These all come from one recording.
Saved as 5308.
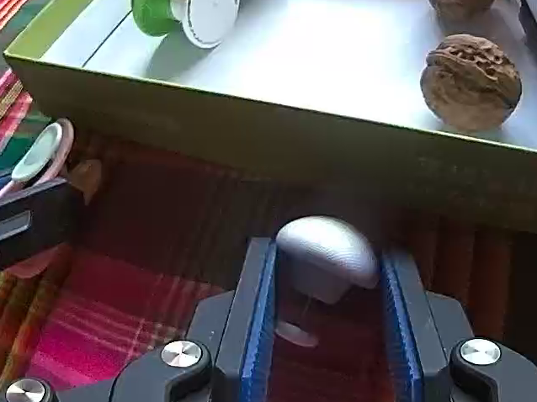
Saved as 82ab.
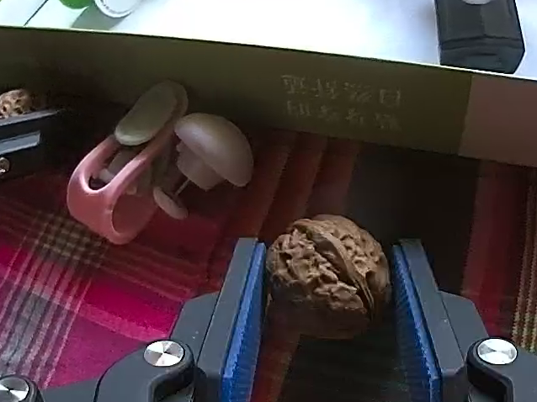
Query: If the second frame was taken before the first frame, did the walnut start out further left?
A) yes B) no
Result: A)
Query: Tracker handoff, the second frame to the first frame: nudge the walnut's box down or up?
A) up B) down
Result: A)
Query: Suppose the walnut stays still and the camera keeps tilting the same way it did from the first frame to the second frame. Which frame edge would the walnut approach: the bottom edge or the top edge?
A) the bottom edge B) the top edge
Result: A)
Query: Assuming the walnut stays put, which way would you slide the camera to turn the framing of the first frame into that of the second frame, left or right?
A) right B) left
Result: A)
